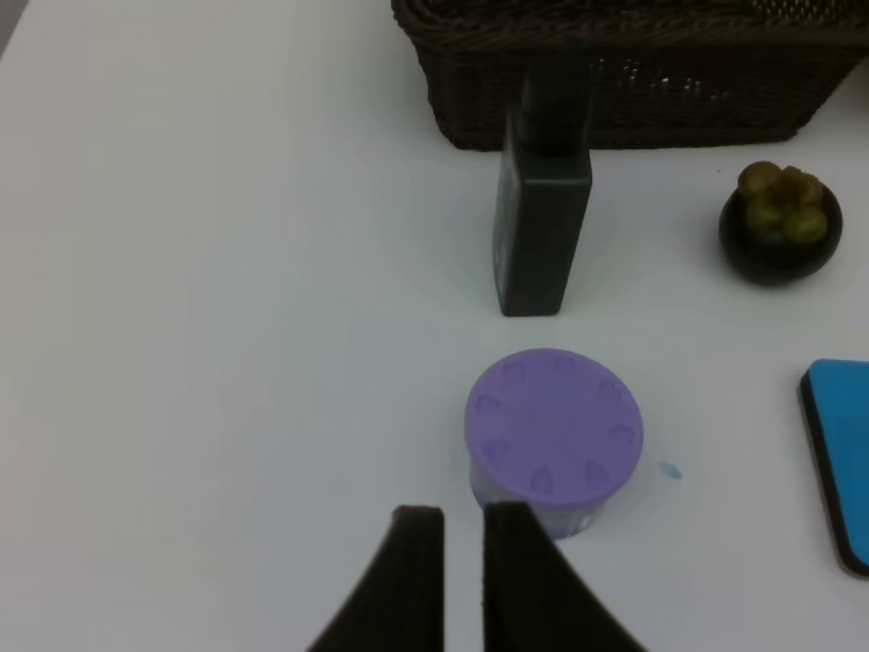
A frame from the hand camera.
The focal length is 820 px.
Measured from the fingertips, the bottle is 28 centimetres away.
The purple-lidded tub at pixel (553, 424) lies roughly 25 centimetres from the fingertips.
